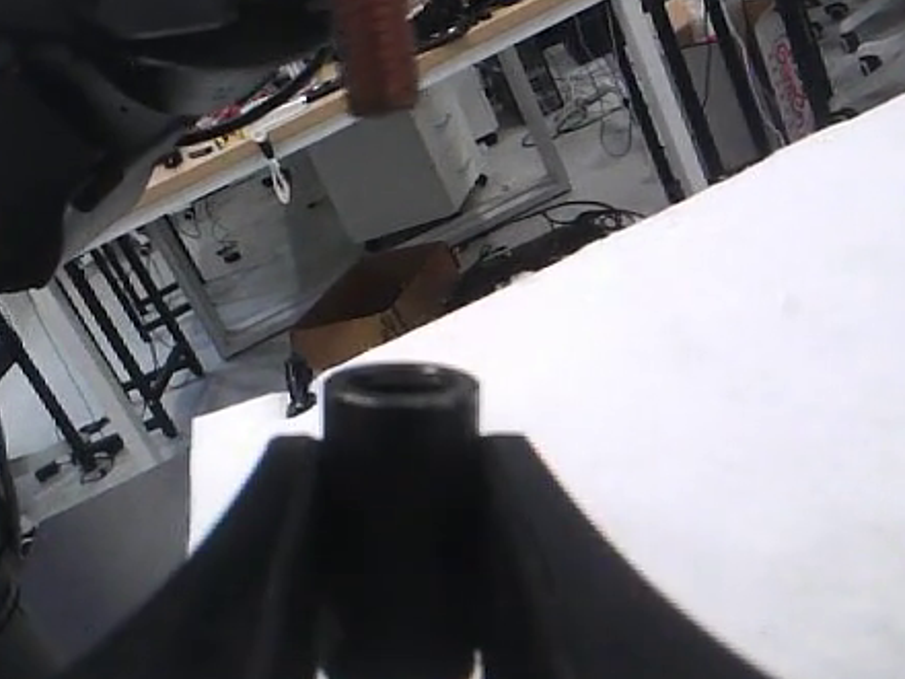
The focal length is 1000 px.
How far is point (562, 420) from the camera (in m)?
0.535
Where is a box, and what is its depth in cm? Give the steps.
Location: (393, 293)
Edge pixels: (291, 339), (456, 261)
Size in the image = sqrt((456 - 291)^2 + (339 - 261)^2) = 183 px
Actual size ≈ 40.5 cm
Depth = focal length * actual size / size in the image = 1000 * 40.5 / 183 = 221.3 cm
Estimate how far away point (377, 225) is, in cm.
308.1
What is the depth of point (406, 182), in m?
3.005
